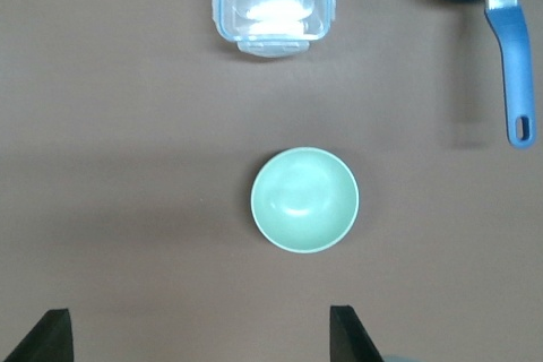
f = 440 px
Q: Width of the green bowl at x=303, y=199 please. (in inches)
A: 5.3
